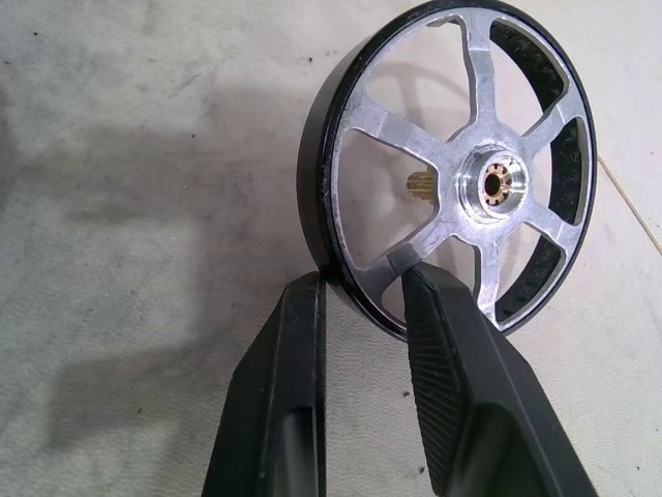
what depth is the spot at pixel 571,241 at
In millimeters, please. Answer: 114
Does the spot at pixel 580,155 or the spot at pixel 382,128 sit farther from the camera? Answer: spot at pixel 580,155
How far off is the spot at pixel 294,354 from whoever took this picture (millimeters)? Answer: 67
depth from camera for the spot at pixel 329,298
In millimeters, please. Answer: 113
